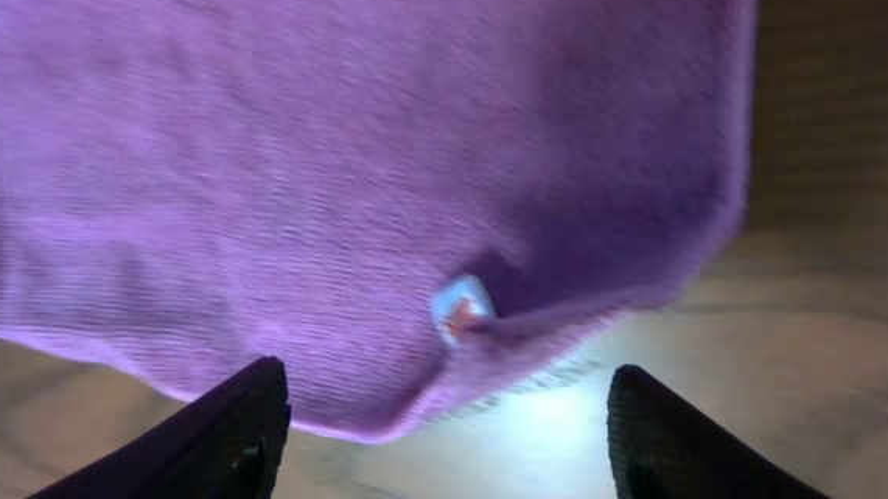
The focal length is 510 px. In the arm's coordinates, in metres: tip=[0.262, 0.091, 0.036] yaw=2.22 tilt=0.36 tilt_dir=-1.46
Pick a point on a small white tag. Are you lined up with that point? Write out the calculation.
Small white tag: at (462, 311)
Going straight down, the gripper lands at: (498, 308)
Offset right in the picture ≈ -0.010 m
Offset up in the picture ≈ -0.002 m
Picture right, in the arm's axes = (cos(yaw), sin(yaw)) = (cos(2.22), sin(2.22)) = (-0.605, 0.797)
Picture up, in the arm's axes = (-sin(yaw), cos(yaw)) = (-0.797, -0.605)
Move = offset right · picture right + offset up · picture up = -0.010 · (-0.605, 0.797) + (-0.002) · (-0.797, -0.605) = (0.008, -0.007) m
Goal = tip + move = (0.262, 0.091) + (0.008, -0.007) = (0.270, 0.084) m
Length of the move = √(0.008² + (-0.007)²) = 0.011 m
Lined up (within 0.02 m)? 0.011 < 0.02, so yes
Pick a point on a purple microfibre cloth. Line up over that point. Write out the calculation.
Purple microfibre cloth: at (290, 126)
Going straight down, the gripper lands at: (498, 308)
Offset right in the picture ≈ -0.064 m
Offset up in the picture ≈ 0.046 m
Picture right, in the arm's axes = (cos(yaw), sin(yaw)) = (cos(2.22), sin(2.22)) = (-0.605, 0.797)
Picture up, in the arm's axes = (-sin(yaw), cos(yaw)) = (-0.797, -0.605)
Move = offset right · picture right + offset up · picture up = -0.064 · (-0.605, 0.797) + 0.046 · (-0.797, -0.605) = (0.002, -0.079) m
Goal = tip + move = (0.262, 0.091) + (0.002, -0.079) = (0.264, 0.012) m
Length of the move = √(0.002² + (-0.079)²) = 0.079 m
Already lined up (within 0.02 m)? 0.079 ≥ 0.02, so no
